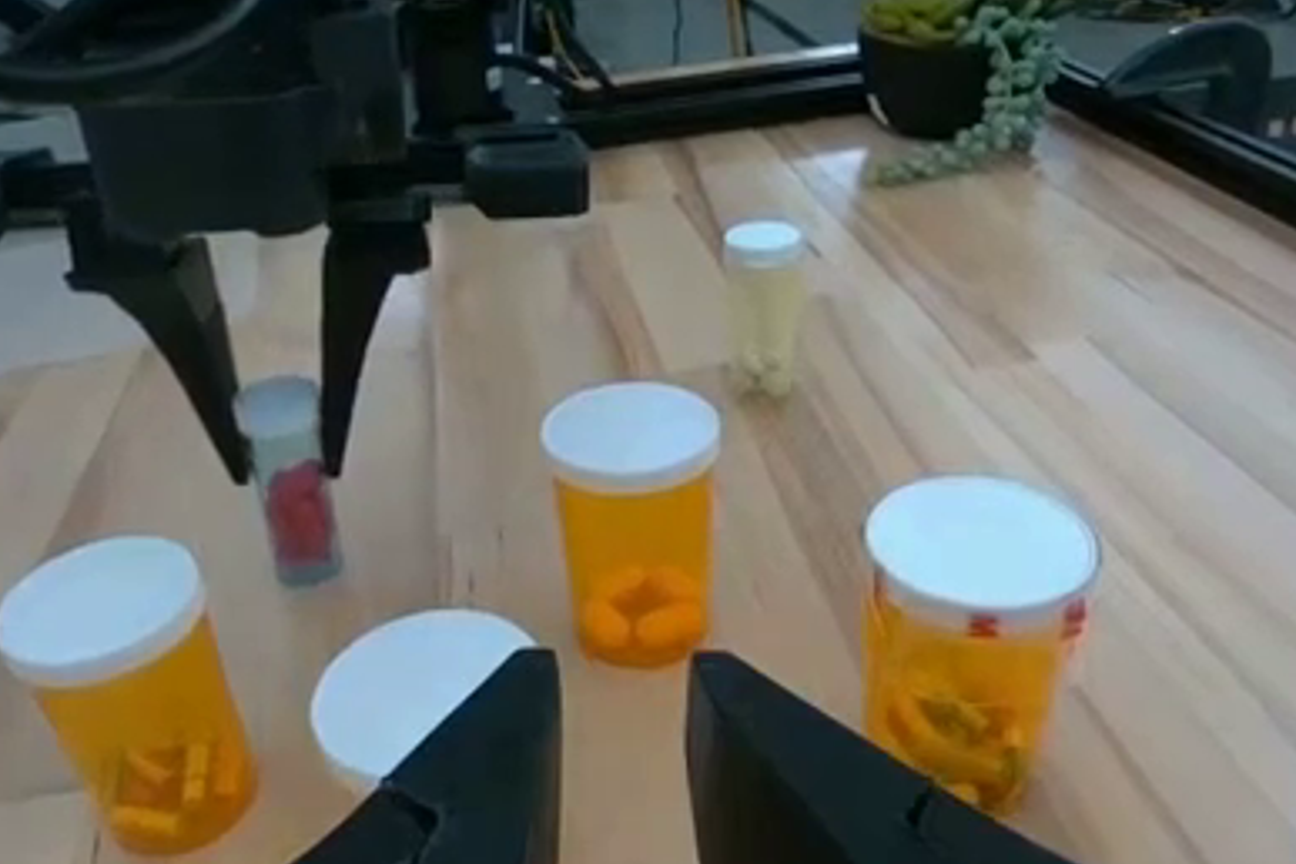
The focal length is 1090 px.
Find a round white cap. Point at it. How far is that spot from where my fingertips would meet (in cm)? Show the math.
Where the fingertips would meet: pixel (631, 691), depth ≈ 10.9 cm
Round white cap: pixel (400, 678), depth ≈ 20.3 cm
Forward = object depth - fingertip depth = 20.3 - 10.9 = 9.4 cm
Right of the fingertips ≈ -3.4 cm
Down from the fingertips ≈ 1.4 cm
Distance = √(forward² + right² + down²) = √(9.4² + (-3.4)² + 1.4²) = 10.1 cm
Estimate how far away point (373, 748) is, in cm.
19.0
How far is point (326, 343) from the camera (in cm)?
30.3
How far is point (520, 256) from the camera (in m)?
0.565
